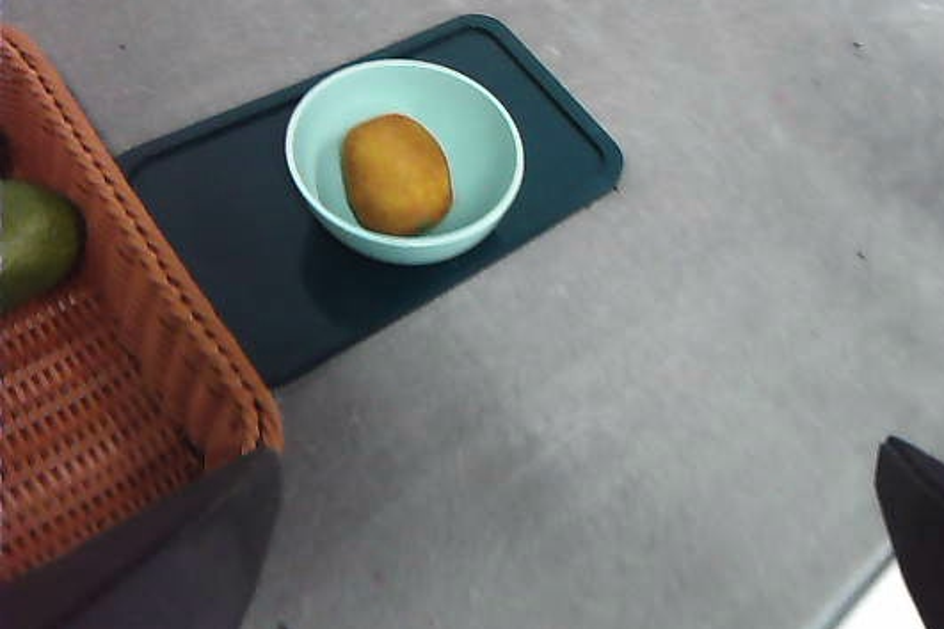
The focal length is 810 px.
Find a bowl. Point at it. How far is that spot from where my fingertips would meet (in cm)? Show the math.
Where the fingertips would meet: pixel (588, 465), depth ≈ 12.3 cm
Bowl: pixel (468, 119), depth ≈ 46.7 cm
Forward = object depth - fingertip depth = 46.7 - 12.3 = 34.4 cm
Right of the fingertips ≈ -6.7 cm
Down from the fingertips ≈ -11.8 cm
Distance = √(forward² + right² + down²) = √(34.4² + (-6.7)² + (-11.8)²) = 37.0 cm
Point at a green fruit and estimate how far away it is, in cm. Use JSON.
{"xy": [41, 224], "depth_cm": 36.2}
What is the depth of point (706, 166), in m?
0.538
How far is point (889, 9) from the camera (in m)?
0.663
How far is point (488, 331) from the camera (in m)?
0.445
